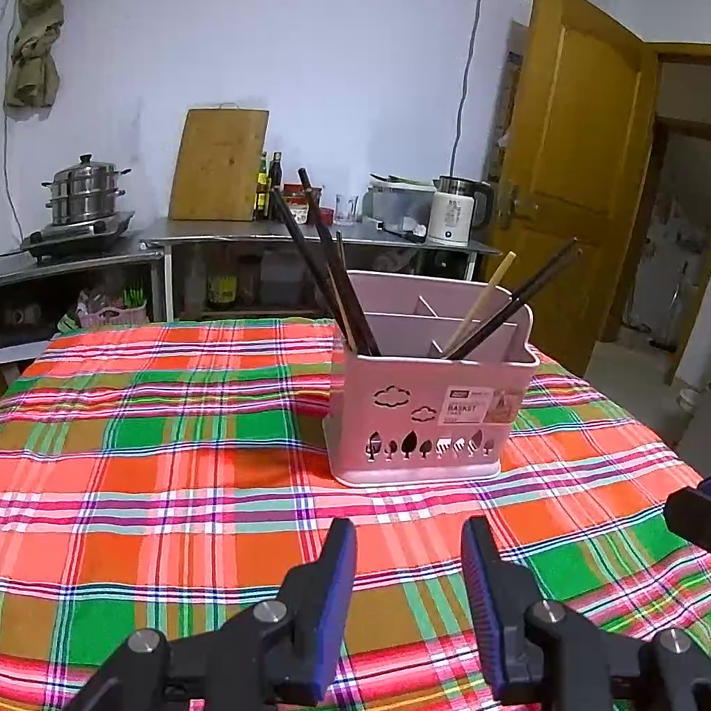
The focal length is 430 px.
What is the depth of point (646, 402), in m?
2.366
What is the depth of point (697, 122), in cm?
195.0
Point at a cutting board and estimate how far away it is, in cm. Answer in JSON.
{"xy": [221, 140], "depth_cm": 119.0}
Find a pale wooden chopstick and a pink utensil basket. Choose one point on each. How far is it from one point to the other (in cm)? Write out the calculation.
Pale wooden chopstick: at (453, 341), depth ≈ 29.1 cm
Pink utensil basket: at (410, 416), depth ≈ 30.6 cm
Offset across the image ≈ 5.9 cm
Depth offset = 30.6 - 29.1 = 1.5 cm
Distance = sqrt(offset across the image^2 + depth offset^2) = sqrt(5.9^2 + 1.5^2) = 6.1 cm
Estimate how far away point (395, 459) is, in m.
0.327
